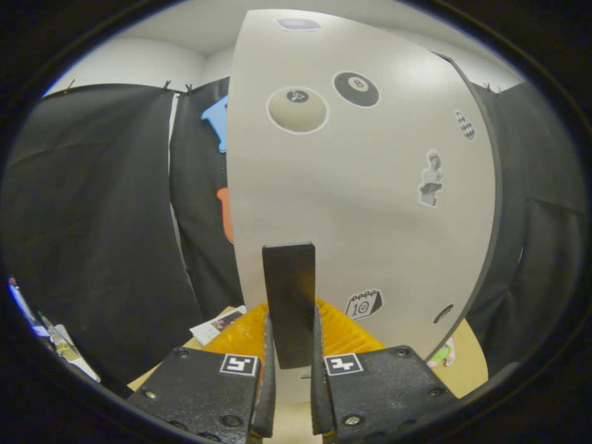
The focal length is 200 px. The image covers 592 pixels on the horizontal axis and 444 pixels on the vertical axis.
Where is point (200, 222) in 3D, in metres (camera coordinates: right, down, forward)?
(-0.445, -0.002, 0.875)

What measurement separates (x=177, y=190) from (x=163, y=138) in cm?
36.5

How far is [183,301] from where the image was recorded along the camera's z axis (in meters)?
0.891

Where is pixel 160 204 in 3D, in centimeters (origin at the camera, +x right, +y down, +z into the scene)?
(-67.3, -10.9, 84.5)

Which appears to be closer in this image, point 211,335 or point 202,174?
point 211,335

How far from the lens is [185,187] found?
883 millimetres

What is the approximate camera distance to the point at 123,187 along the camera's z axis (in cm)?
68.1

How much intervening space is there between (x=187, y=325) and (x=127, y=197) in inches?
33.49

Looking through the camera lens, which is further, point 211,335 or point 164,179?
point 164,179

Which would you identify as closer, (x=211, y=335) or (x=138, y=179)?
(x=211, y=335)

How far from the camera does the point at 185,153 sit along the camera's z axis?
2.869 ft

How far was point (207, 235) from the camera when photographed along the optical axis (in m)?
0.871

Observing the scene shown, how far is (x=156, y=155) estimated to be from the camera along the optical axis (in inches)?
31.94

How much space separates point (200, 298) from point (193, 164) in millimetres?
817

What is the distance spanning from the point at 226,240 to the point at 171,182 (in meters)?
0.481

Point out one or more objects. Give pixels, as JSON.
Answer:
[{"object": "pale ball", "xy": [297, 110]}, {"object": "dark upright handle", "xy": [290, 296]}, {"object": "pale shoe cabinet door", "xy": [356, 204]}, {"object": "black eight ball", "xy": [356, 89]}, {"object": "tag", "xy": [364, 303]}]

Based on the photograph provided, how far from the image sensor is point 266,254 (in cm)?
11.4

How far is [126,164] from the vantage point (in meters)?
0.679
